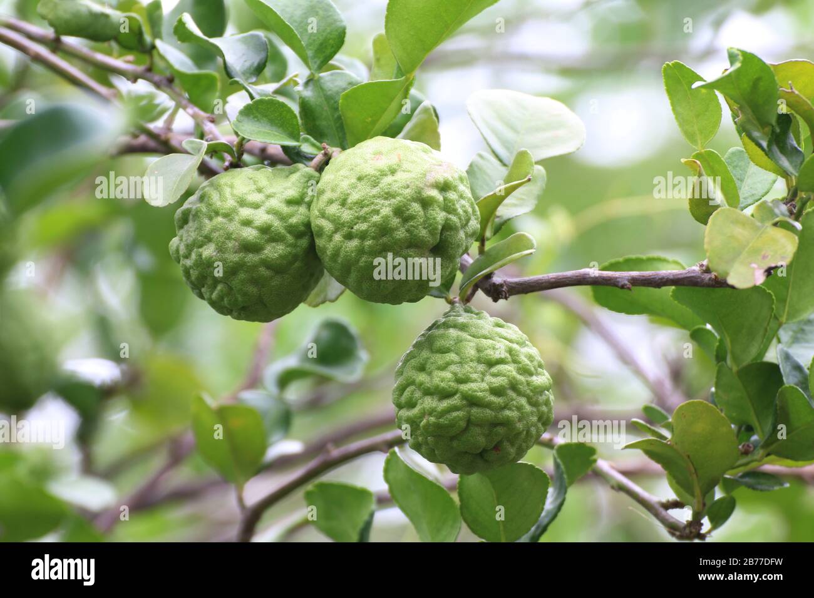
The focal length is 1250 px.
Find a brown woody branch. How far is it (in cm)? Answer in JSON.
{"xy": [593, 279], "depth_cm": 43.8}
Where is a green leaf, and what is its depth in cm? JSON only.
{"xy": [525, 124], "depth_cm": 49.7}
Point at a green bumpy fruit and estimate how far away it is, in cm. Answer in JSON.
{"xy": [473, 392], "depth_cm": 43.0}
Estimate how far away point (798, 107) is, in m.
0.436
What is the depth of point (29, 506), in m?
0.542
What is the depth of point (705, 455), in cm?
46.3
